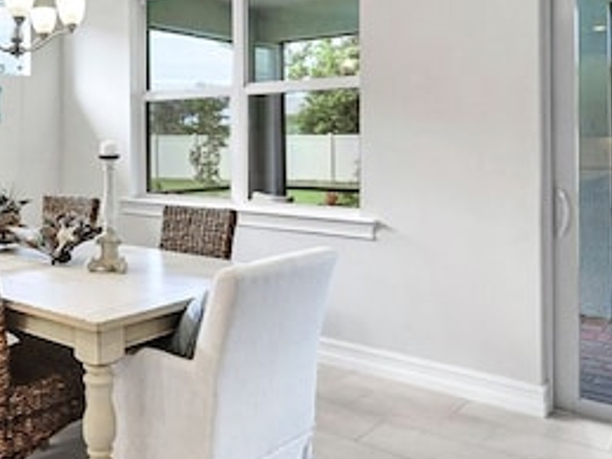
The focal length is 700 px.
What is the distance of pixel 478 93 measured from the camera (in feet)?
11.9

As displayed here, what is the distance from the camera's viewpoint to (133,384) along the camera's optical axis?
2281mm

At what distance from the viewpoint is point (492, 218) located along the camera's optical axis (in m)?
3.66

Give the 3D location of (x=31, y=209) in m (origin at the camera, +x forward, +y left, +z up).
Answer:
(5.13, 2.13, 0.15)

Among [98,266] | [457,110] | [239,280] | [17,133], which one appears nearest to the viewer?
[239,280]

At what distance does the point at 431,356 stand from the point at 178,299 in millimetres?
1927

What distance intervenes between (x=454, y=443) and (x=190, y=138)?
2.68 metres

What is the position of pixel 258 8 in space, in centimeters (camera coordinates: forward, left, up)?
(449, 32, 145)

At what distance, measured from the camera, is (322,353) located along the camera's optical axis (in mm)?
4232

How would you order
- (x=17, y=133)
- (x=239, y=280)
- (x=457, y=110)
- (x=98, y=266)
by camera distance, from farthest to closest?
(x=17, y=133), (x=457, y=110), (x=98, y=266), (x=239, y=280)

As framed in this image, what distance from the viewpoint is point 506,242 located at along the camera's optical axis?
3.64 meters

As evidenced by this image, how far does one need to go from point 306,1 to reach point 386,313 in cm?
195

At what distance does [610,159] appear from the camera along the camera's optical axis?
359 centimetres

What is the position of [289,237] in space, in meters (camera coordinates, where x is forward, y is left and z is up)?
(4.35, 0.13, -0.04)

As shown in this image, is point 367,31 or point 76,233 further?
point 367,31

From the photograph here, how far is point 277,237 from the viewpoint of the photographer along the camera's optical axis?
4.39m

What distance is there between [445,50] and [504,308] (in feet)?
4.28

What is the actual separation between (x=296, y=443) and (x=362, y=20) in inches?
93.1

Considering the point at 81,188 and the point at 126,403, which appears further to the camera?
the point at 81,188

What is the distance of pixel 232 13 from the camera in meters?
4.51

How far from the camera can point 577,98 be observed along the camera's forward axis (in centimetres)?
355

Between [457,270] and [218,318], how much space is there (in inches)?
77.9

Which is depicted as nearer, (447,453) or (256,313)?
(256,313)
